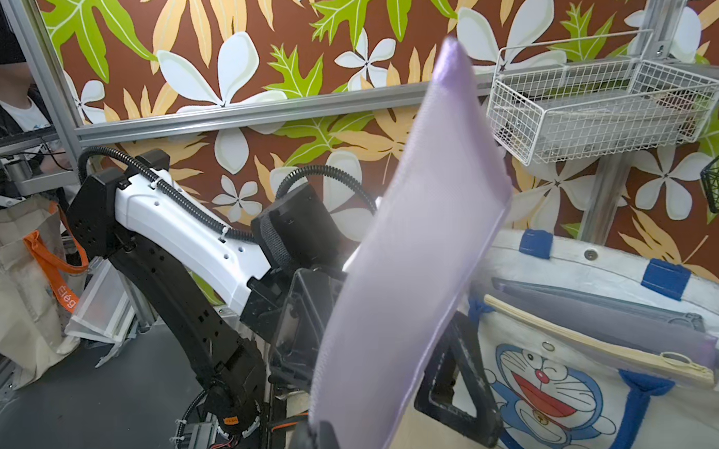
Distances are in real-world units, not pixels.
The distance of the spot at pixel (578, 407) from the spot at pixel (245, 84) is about 25.1 in.
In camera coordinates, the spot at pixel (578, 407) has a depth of 16.7 in.
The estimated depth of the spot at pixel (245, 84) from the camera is 23.5 in.
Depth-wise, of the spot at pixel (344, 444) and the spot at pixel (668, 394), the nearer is the spot at pixel (344, 444).
